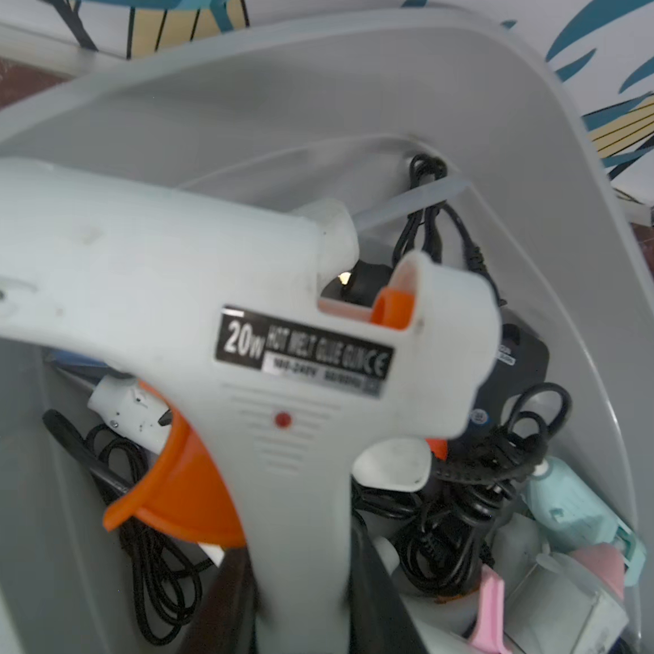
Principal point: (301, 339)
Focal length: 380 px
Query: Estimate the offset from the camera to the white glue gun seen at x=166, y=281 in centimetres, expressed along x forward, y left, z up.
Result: (6.2, 2.1, 0.8)
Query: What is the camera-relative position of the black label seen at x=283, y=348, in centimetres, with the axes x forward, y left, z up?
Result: (6.4, 0.3, -0.2)
